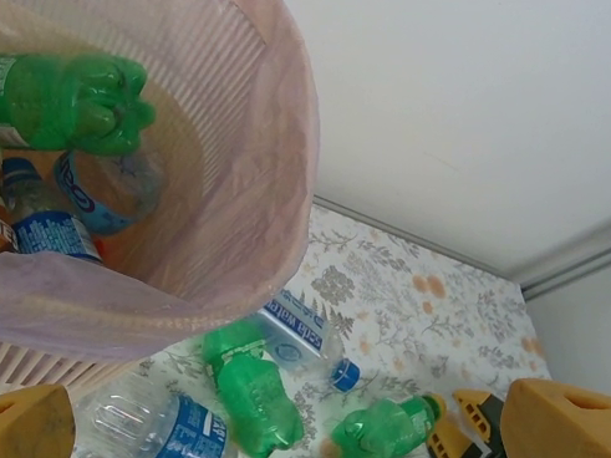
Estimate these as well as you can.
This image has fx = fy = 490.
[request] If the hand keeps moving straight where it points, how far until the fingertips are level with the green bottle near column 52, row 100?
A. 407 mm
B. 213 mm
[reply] B.
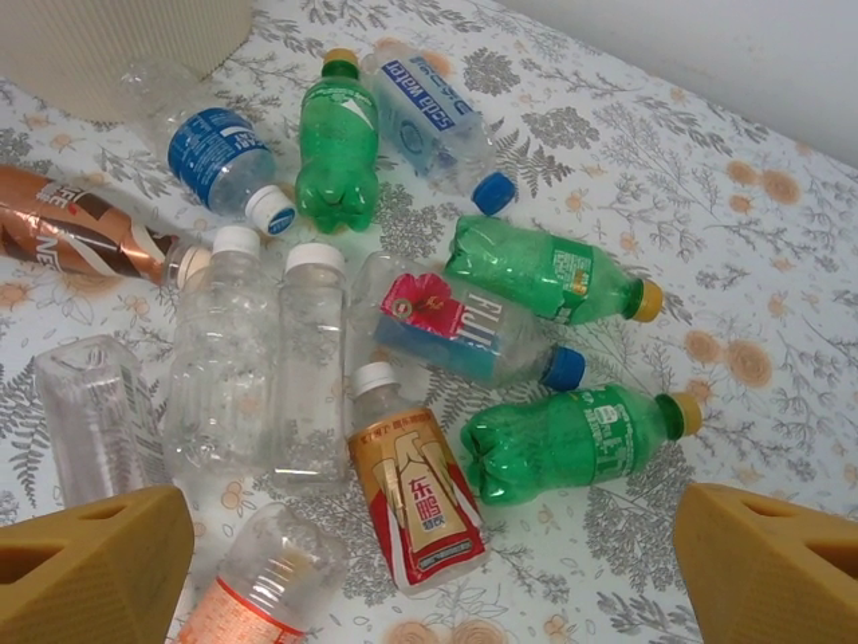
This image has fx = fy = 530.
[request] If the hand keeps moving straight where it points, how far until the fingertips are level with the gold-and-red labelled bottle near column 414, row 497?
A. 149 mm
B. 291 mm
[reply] A.
